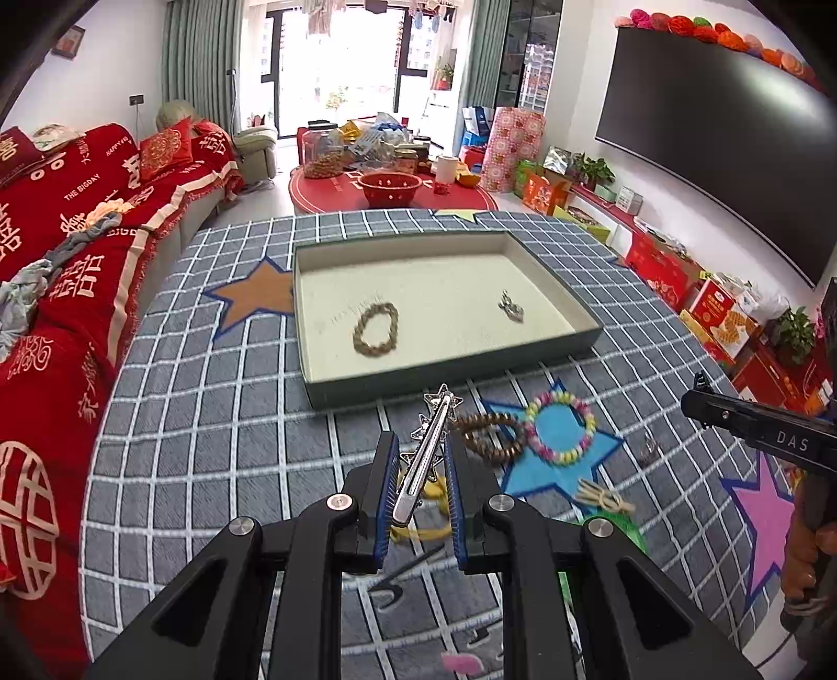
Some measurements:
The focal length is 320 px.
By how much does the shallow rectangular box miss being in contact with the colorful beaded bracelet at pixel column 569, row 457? 3.1 centimetres.
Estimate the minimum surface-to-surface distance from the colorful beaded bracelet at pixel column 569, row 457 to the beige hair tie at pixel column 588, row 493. 1.5 centimetres.
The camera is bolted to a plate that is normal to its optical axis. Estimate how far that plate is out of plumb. 43°.
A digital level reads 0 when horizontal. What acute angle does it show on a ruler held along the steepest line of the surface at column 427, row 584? 0°.
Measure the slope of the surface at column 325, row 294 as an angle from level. 1°.
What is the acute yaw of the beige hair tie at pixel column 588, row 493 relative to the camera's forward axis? 65°.
